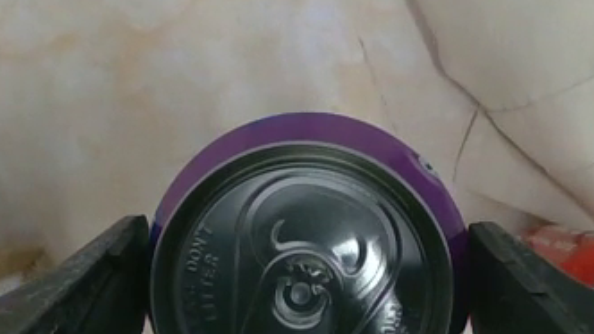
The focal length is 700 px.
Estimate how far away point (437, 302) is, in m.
0.127
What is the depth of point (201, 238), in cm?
12.6
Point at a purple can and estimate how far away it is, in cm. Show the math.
Pixel: (308, 284)
Opposite edges: (151, 279), (462, 279)
Apparent size = 462 - 151 = 311 px
Actual size ~ 5.6 cm
Depth = focal length * actual size / apparent size = 700 * 5.6 / 311 = 12.6 cm
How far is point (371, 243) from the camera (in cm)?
12.7
